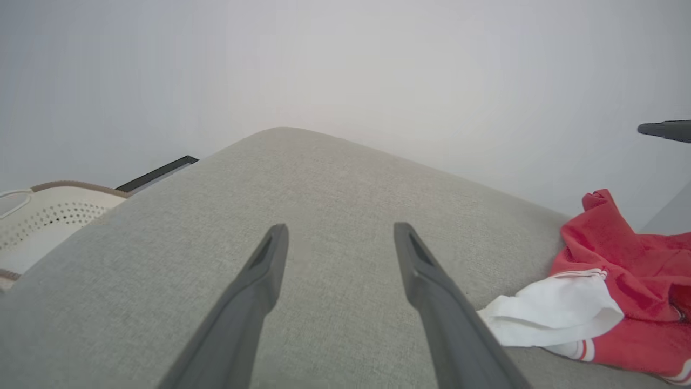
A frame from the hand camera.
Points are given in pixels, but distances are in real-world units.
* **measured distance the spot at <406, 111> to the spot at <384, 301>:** 51.8 cm
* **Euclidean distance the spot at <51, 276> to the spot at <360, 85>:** 61.7 cm
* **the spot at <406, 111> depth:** 64.8 cm
